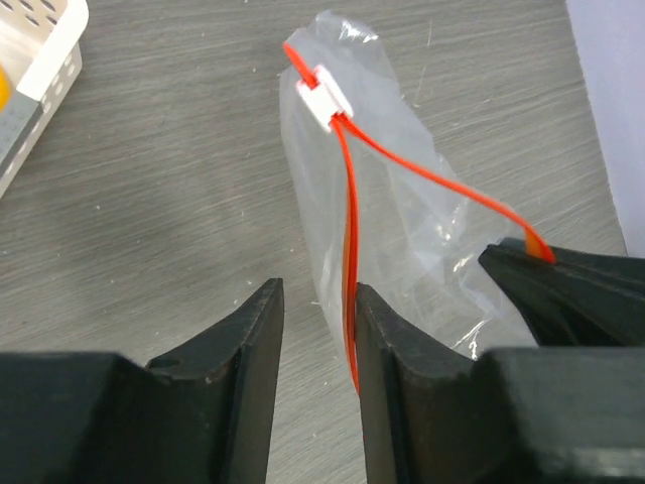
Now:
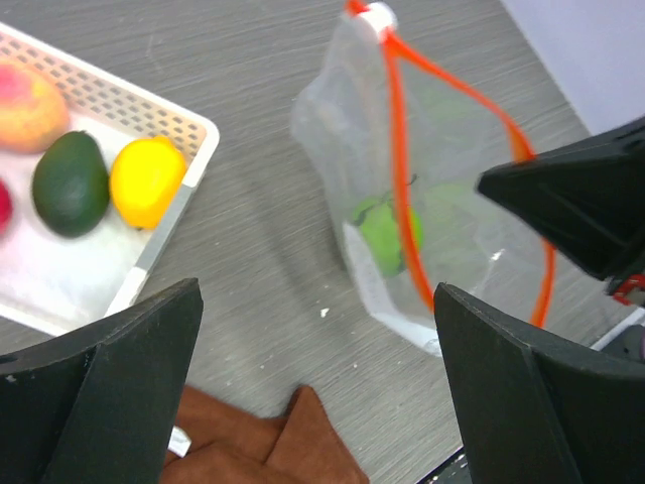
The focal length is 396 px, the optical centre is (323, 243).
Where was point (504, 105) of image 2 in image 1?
[516, 71]
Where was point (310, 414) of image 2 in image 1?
hidden
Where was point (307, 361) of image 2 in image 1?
hidden
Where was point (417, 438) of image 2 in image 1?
[330, 469]
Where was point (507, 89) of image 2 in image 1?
[524, 50]
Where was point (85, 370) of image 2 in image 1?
on the gripper
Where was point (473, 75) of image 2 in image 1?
[490, 21]
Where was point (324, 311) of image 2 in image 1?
hidden
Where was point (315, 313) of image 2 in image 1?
hidden
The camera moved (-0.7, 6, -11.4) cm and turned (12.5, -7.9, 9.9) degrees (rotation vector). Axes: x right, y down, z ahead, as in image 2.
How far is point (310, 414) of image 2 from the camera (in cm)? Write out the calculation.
In image 1: hidden, so can't triangulate
Depth by eye ≈ 35.7 cm
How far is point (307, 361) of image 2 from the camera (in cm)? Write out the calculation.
In image 1: hidden, so can't triangulate
Depth by eye ≈ 39.4 cm
